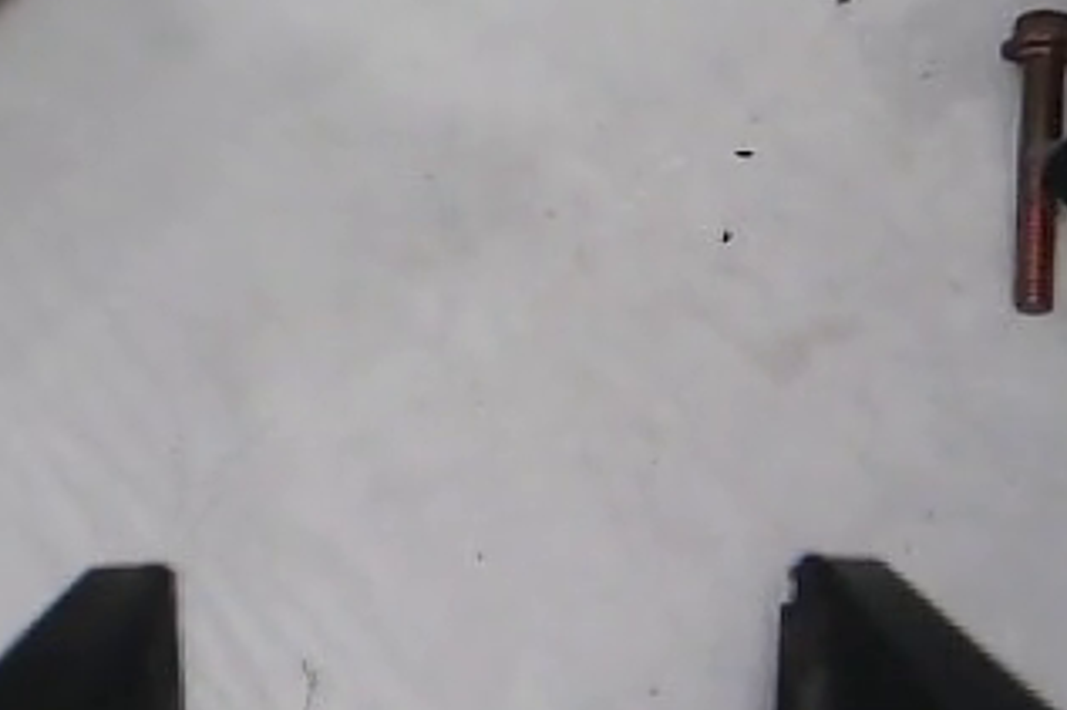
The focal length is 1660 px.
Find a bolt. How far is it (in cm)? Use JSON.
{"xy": [1048, 42], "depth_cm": 40.7}
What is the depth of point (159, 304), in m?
0.39
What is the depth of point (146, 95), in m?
0.40
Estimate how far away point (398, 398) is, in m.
0.38
